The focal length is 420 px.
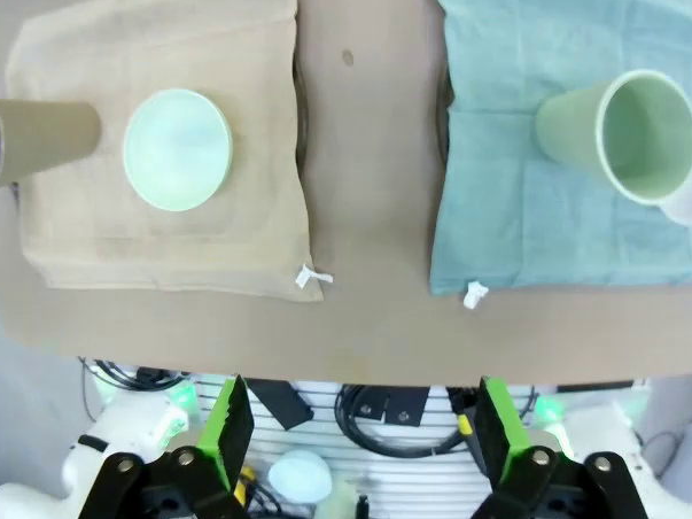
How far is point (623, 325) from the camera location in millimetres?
416

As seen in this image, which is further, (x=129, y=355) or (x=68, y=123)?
(x=129, y=355)

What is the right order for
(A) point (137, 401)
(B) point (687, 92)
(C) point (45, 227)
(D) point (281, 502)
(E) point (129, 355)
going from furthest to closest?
(D) point (281, 502), (A) point (137, 401), (E) point (129, 355), (C) point (45, 227), (B) point (687, 92)

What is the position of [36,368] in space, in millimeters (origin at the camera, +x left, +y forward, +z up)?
(1597, 1679, -540)

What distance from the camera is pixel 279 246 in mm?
408

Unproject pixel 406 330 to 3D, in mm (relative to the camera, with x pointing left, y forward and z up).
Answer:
(-66, 448, -77)

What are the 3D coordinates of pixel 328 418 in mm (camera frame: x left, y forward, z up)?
(30, 675, -269)

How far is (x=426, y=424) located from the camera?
655 millimetres

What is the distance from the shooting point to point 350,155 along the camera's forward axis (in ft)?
1.300

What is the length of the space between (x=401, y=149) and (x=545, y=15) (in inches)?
7.88

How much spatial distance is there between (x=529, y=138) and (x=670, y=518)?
0.508m

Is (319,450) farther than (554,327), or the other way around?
(319,450)

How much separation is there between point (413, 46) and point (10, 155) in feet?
1.248

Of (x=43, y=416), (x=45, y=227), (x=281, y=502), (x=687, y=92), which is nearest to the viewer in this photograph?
(x=687, y=92)

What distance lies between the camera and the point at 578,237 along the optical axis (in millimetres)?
378

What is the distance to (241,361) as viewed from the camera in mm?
486

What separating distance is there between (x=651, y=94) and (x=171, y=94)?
39.6 cm

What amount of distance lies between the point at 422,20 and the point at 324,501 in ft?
2.456

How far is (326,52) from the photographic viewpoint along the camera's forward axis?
366 millimetres

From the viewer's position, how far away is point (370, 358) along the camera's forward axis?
46.4 centimetres

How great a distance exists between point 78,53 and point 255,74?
0.236m

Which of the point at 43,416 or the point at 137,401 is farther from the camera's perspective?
the point at 43,416

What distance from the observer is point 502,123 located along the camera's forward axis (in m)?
0.359
